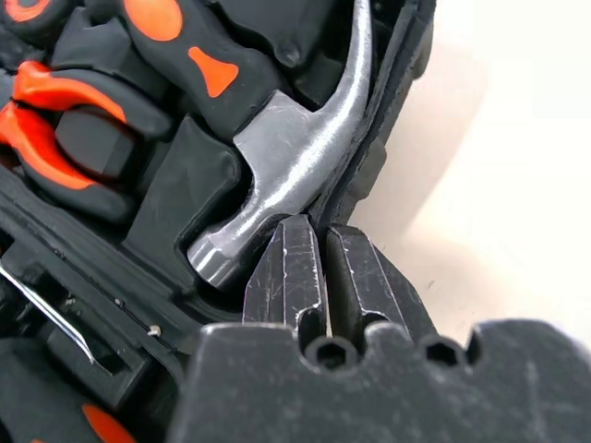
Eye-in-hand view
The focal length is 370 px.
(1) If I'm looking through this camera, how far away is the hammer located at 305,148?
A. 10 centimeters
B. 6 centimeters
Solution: A.
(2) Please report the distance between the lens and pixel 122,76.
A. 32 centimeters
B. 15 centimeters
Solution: B.
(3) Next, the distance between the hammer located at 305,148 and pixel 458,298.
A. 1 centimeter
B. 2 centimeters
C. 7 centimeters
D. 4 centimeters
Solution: C.
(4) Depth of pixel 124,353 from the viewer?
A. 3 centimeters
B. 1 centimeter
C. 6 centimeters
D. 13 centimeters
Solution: D.
